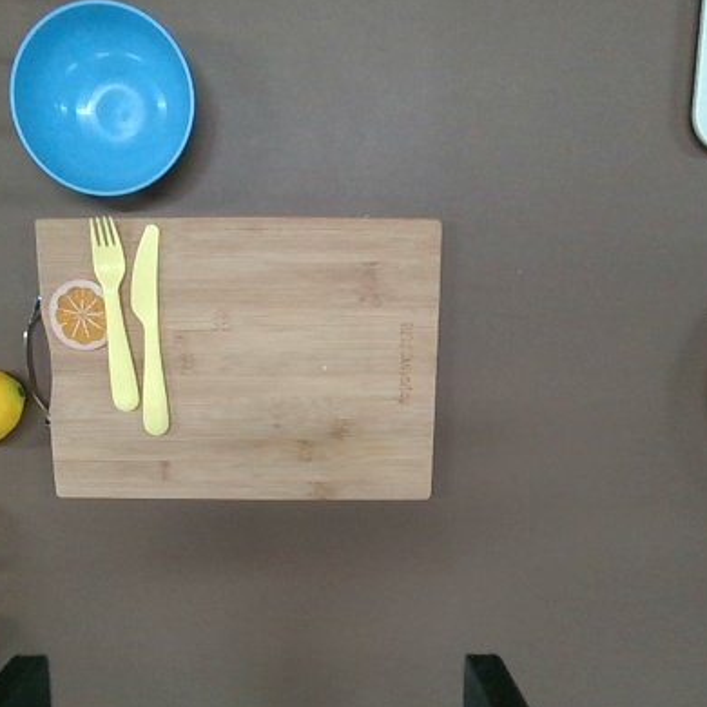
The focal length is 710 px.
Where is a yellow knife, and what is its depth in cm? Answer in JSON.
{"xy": [145, 271], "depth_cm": 57.3}
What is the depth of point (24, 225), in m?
0.58
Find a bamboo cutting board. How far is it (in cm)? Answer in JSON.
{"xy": [300, 323], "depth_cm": 58.4}
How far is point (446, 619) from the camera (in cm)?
65.3
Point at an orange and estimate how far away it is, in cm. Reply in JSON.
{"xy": [77, 319], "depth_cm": 58.2}
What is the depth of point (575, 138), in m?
0.56
